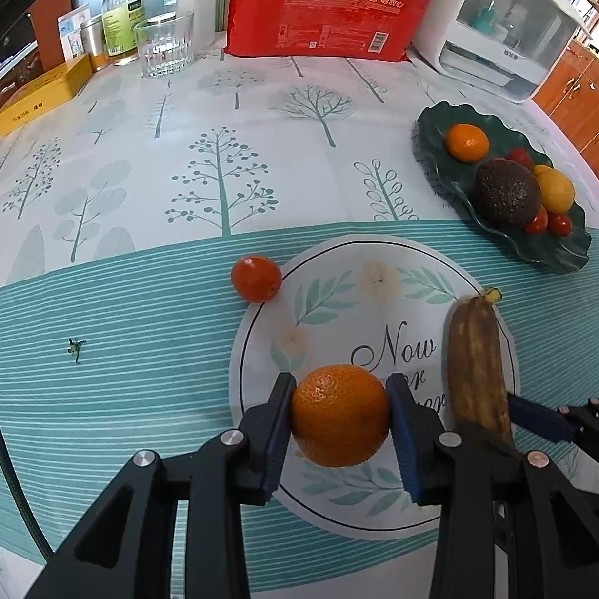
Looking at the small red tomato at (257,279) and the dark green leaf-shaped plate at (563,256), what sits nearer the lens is the small red tomato.
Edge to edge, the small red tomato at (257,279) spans three centimetres.
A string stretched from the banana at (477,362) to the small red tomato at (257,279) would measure thirteen centimetres.
